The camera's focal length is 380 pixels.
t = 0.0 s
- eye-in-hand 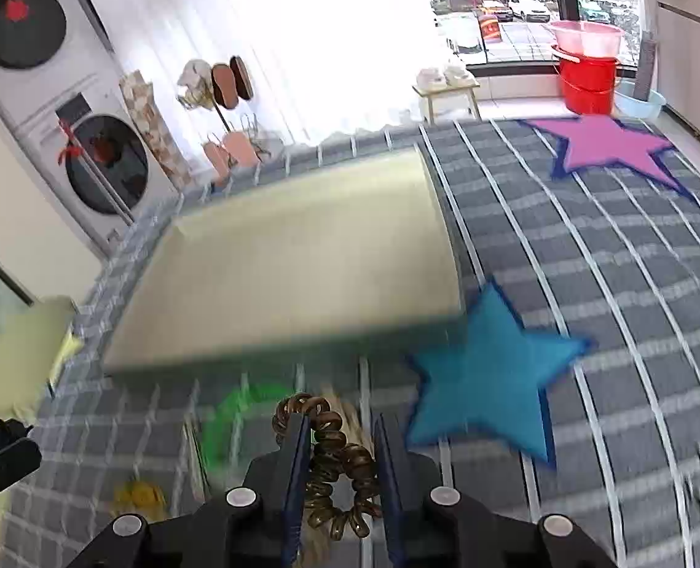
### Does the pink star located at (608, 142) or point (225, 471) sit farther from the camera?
The pink star located at (608, 142).

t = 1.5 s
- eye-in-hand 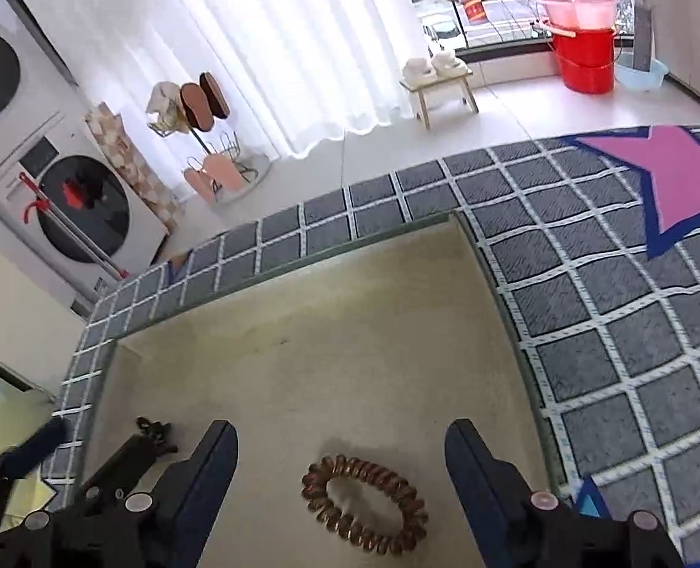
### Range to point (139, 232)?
156.3cm.

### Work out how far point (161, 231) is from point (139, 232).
14.8cm.

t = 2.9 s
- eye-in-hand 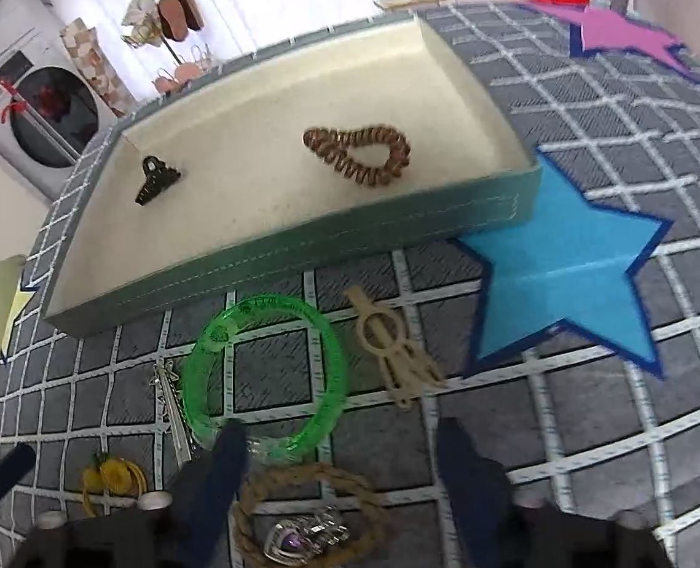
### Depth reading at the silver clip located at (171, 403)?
16.3cm.

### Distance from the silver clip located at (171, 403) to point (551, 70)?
32.9cm.

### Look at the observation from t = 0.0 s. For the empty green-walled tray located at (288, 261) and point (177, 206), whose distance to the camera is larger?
Point (177, 206).

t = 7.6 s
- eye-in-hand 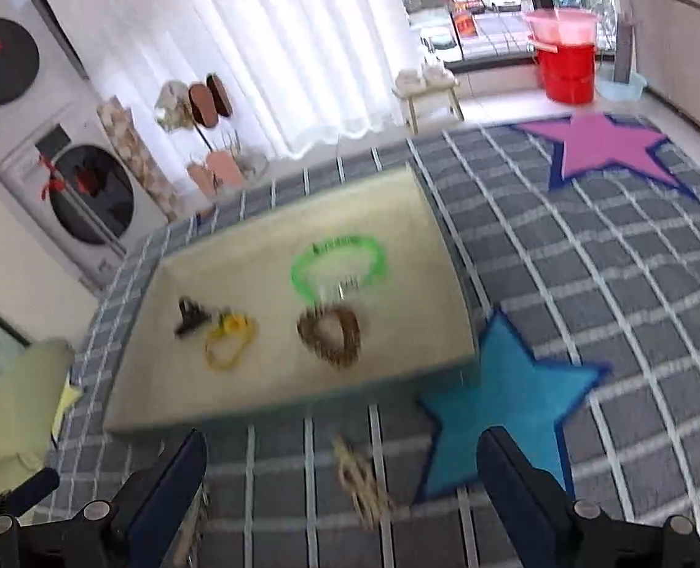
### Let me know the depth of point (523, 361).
20.6cm.

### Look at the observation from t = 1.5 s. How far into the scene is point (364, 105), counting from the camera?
160.7cm.

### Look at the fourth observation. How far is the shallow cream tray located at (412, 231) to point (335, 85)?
161.4cm.

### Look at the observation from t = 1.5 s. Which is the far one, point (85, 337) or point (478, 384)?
Point (85, 337).

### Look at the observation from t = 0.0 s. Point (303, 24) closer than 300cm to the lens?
Yes.

